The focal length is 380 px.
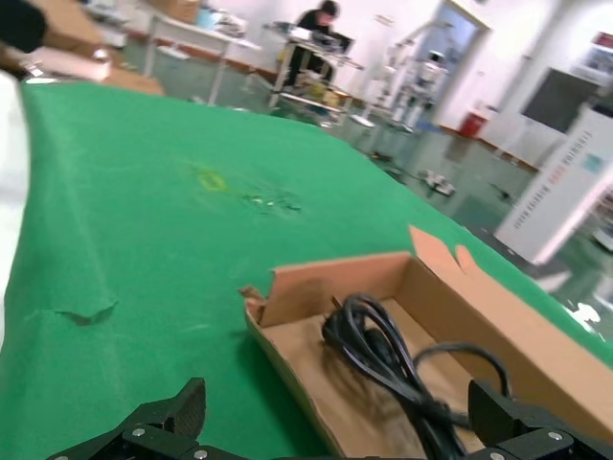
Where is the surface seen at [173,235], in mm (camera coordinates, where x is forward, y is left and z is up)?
(350, 126, -3)

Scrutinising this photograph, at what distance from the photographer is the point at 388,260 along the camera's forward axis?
359 mm

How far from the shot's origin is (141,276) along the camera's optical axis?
0.957 feet

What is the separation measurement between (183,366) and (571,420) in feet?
0.962

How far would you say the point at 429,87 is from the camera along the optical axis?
574.1cm

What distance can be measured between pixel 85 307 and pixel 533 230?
2.408m

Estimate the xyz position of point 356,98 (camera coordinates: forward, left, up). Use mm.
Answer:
(5800, -746, 2074)

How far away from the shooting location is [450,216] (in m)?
3.383

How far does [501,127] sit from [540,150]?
816 millimetres

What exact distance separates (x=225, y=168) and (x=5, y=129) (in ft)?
0.792

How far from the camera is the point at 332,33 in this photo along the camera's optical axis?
4362 mm

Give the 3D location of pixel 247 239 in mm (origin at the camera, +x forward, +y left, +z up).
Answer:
(392, 63, -7)

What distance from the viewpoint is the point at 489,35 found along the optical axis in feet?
19.729

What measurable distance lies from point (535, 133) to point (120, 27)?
6288 mm

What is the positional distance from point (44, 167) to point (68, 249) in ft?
0.373

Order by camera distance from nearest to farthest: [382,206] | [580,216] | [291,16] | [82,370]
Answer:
1. [82,370]
2. [382,206]
3. [580,216]
4. [291,16]

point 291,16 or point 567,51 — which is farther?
point 567,51

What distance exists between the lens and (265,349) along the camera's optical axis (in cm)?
24.6

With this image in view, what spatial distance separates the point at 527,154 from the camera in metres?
6.386

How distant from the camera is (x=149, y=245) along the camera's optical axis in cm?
32.5

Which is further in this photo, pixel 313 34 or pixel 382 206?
pixel 313 34

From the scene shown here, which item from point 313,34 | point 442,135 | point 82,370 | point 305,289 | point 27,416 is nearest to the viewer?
point 27,416

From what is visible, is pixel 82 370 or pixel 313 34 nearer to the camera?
pixel 82 370
